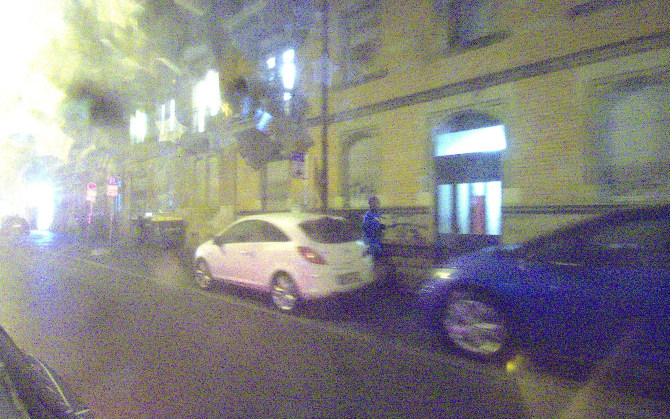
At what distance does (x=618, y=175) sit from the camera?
596cm

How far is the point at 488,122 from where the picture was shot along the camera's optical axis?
737 cm

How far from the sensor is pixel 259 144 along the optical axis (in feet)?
39.4

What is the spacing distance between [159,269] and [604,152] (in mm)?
10426

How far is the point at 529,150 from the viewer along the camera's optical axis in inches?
262

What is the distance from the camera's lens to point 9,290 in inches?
279

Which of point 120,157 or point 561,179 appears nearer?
point 561,179

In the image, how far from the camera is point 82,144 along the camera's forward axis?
1068 inches

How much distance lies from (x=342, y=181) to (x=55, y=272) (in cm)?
813

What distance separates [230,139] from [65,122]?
78.9 feet

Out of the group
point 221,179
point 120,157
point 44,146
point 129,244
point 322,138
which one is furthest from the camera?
point 44,146

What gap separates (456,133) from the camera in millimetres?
9174

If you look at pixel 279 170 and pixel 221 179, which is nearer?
pixel 279 170

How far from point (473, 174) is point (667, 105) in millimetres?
3155

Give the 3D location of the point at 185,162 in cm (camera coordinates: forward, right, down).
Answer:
(1530, -635, -195)

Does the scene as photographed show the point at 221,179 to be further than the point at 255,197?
Yes

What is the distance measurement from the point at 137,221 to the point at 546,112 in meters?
17.3

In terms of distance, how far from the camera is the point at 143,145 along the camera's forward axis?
1894 centimetres

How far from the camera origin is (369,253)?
19.0 ft

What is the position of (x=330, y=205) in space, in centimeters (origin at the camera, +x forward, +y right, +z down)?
(995, 2, -8)

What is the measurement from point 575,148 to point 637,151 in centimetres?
87

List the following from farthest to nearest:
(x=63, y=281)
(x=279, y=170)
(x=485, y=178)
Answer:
1. (x=279, y=170)
2. (x=63, y=281)
3. (x=485, y=178)

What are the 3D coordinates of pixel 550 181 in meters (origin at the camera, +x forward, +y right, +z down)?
(6.44, 4.08, -0.48)
